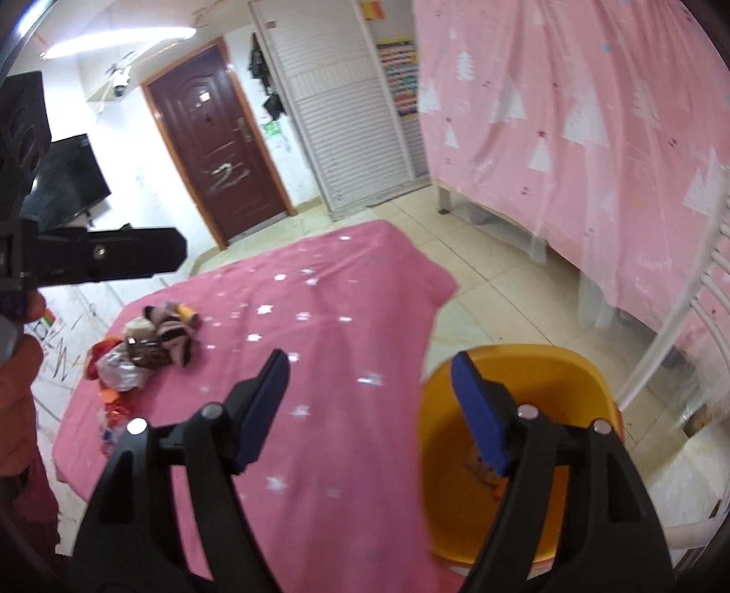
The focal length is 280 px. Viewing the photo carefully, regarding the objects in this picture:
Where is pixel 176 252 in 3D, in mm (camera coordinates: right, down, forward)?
(-79, -15, 94)

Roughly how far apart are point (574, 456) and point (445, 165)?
1.679m

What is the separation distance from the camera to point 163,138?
1823mm

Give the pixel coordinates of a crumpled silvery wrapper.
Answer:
(121, 370)

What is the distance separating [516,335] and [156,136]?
316.0 centimetres

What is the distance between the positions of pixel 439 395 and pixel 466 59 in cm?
141.3

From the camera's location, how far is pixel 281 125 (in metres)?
2.175

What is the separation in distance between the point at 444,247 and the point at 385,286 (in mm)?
1394

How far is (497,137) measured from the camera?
3.397 feet

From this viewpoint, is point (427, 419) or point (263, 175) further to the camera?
point (263, 175)

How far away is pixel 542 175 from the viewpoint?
2.932 feet

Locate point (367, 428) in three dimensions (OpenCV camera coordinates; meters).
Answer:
(-0.002, 0.081, 0.147)

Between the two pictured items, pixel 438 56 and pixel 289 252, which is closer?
pixel 289 252

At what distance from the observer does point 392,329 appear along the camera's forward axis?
205mm

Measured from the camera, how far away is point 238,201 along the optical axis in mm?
2510

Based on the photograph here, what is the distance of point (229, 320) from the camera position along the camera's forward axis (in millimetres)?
271

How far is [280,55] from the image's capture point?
1.392 metres

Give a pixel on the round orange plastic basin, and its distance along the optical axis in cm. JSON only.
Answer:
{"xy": [589, 388], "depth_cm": 21.3}

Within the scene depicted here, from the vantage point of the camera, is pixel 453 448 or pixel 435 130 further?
pixel 435 130
